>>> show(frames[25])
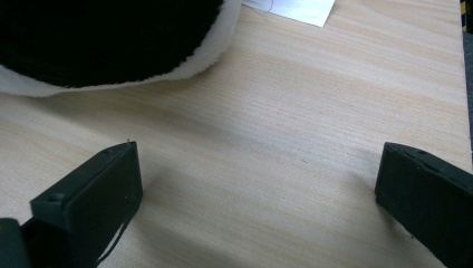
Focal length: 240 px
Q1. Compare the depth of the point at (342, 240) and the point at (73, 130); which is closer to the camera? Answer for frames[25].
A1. the point at (342, 240)

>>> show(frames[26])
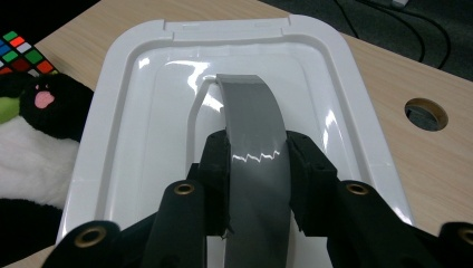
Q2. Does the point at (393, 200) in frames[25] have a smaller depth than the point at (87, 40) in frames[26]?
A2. yes

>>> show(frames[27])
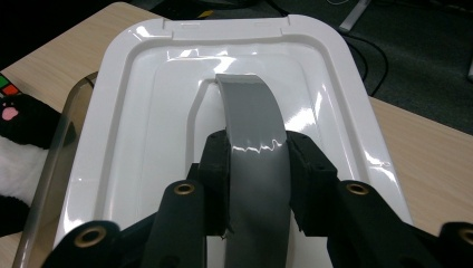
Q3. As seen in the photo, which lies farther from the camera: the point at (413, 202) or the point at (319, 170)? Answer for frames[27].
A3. the point at (413, 202)

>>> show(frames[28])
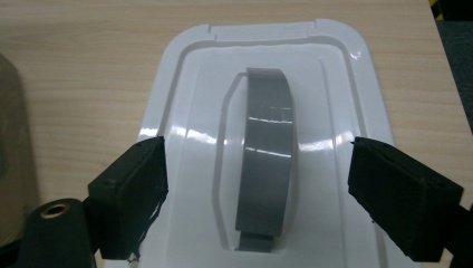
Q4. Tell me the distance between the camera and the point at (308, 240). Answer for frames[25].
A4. 9.1 cm

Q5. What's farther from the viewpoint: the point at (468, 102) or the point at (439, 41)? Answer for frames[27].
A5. the point at (439, 41)

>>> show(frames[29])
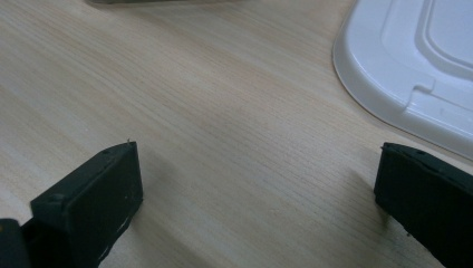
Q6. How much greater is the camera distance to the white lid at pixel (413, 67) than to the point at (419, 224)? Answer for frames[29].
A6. 4.6 cm

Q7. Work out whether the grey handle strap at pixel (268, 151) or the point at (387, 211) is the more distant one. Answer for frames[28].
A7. the grey handle strap at pixel (268, 151)

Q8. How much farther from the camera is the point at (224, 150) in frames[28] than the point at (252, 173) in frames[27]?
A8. 7.4 cm

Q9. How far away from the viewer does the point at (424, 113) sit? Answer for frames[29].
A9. 10.2 cm

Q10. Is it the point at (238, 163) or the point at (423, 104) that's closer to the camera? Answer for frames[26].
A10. the point at (238, 163)

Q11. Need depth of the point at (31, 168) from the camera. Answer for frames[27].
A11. 24.9 cm

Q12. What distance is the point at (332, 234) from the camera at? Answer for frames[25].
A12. 9.2 cm

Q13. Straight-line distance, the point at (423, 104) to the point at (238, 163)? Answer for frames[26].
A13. 34.2 cm

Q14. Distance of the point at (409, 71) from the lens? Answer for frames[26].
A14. 33.5 cm

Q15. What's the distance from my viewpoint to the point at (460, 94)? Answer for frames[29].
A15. 10.6 cm

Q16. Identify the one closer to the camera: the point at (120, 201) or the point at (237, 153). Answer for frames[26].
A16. the point at (237, 153)

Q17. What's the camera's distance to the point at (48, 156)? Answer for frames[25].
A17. 10.5 cm

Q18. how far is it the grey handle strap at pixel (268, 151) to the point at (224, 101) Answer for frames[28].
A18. 7.7 cm

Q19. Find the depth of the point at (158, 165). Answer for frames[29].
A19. 10.3 cm

